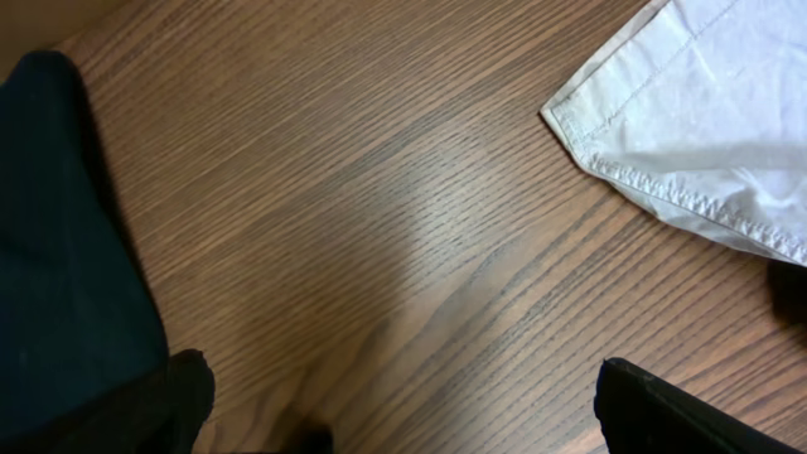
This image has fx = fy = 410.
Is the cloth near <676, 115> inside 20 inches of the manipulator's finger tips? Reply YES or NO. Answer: YES.
